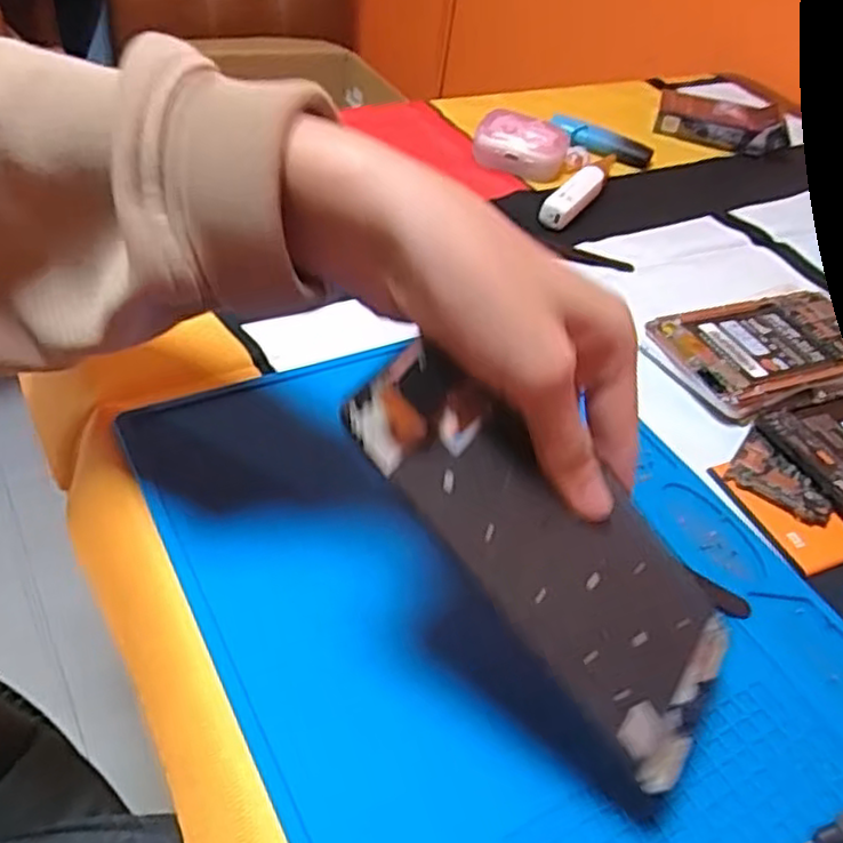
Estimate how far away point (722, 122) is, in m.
0.635
